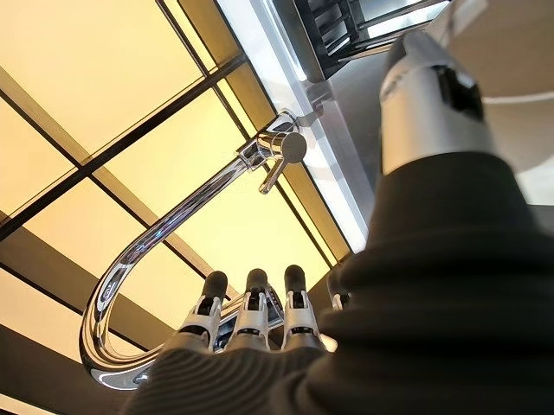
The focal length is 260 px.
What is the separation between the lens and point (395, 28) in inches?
12.88

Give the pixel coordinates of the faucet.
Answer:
(194, 203)

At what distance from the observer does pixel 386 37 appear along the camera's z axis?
333 millimetres
